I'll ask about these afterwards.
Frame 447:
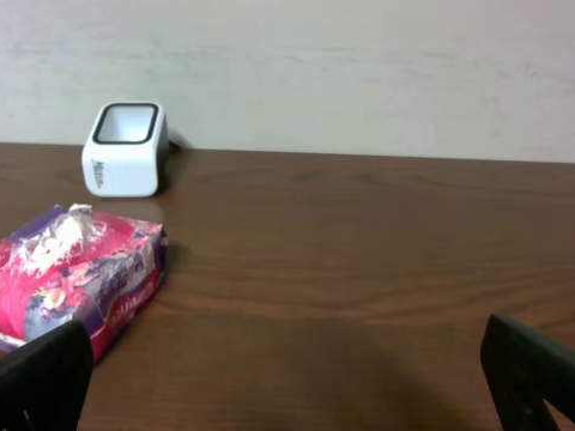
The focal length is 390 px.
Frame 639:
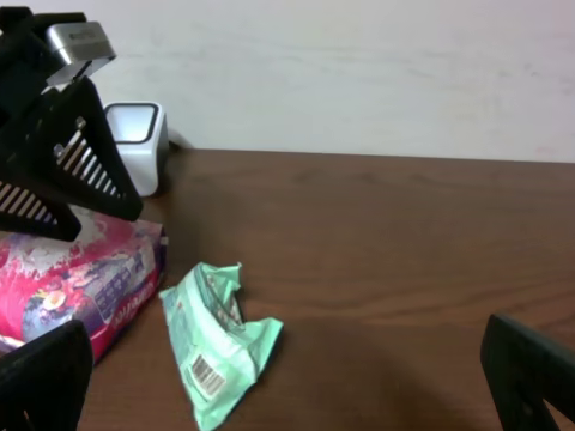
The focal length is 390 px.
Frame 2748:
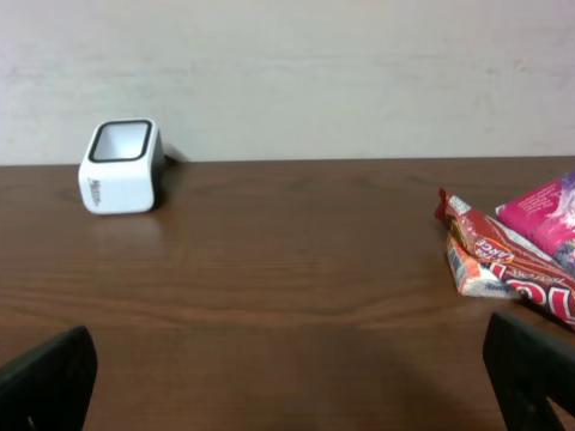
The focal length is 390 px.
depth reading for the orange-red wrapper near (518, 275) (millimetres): 324
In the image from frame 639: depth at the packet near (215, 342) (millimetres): 245
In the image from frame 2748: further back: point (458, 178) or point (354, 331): point (458, 178)
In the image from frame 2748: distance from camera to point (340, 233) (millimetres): 442
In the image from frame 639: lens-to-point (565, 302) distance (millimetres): 342
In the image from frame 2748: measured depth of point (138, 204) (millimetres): 464
